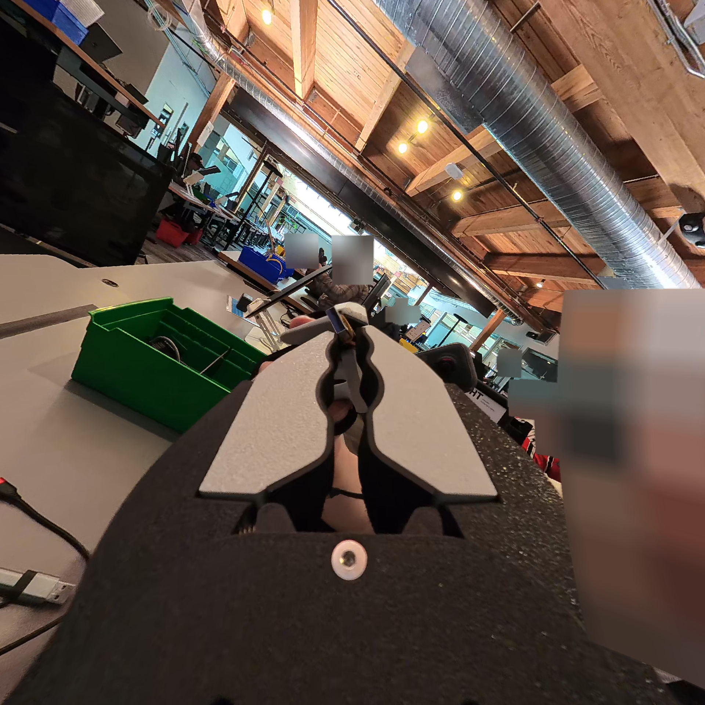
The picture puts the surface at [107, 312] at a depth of 0.399m.
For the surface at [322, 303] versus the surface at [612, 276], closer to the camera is the surface at [322, 303].
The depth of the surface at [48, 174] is 1.127m.
